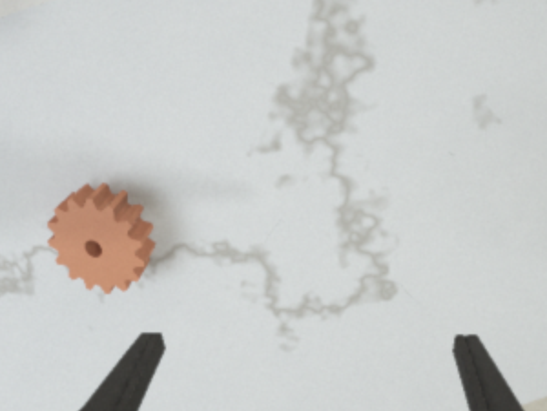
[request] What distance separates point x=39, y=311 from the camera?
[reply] 266 mm
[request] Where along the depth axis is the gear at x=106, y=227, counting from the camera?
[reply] 209 mm
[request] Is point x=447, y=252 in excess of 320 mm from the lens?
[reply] nope
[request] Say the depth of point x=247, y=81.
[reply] 191 mm
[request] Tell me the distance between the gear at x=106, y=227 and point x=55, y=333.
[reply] 116 mm
